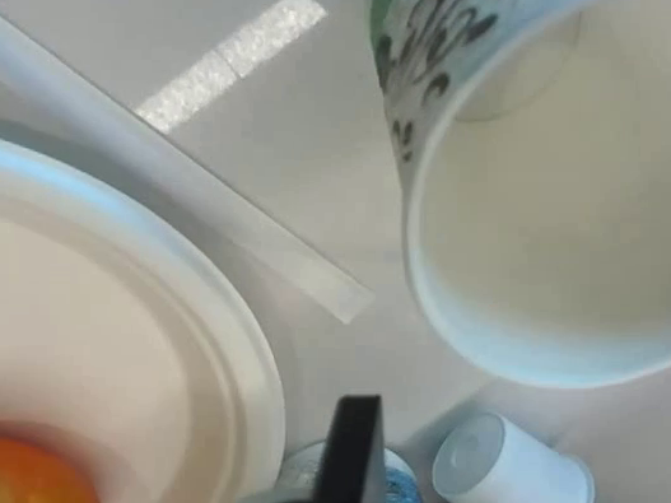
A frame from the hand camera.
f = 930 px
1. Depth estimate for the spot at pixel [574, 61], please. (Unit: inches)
10.9
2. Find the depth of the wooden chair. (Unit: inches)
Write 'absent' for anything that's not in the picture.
absent
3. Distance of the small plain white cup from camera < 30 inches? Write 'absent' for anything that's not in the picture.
yes
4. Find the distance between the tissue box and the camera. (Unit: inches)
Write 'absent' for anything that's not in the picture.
absent
